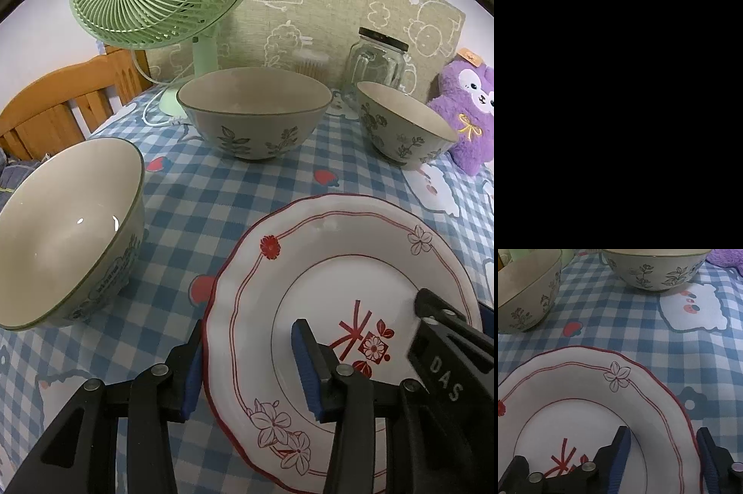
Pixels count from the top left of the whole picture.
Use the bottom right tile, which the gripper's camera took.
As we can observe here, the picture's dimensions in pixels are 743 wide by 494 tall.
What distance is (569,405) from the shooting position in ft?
0.465

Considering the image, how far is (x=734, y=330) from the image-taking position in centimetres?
16.8

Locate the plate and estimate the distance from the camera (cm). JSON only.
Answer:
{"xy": [574, 384], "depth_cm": 13.8}

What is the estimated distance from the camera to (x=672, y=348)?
16.5 centimetres

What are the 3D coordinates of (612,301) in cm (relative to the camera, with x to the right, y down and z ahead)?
(-1.2, -8.3, 20.9)

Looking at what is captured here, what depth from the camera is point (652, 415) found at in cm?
11.2

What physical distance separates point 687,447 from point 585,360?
0.300ft

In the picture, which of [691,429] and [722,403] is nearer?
[691,429]

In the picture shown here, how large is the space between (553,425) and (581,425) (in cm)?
2.5

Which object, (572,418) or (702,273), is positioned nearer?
(572,418)

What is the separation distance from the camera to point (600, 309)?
0.205 m

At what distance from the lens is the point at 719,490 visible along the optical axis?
5.5 centimetres

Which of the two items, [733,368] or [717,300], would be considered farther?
[717,300]

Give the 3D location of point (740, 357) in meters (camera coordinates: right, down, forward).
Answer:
(0.115, -0.016, 0.150)

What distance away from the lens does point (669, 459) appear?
9.6 cm

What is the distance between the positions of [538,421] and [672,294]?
0.652 ft

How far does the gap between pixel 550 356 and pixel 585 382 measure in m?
0.037

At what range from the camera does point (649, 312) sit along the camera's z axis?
192 mm
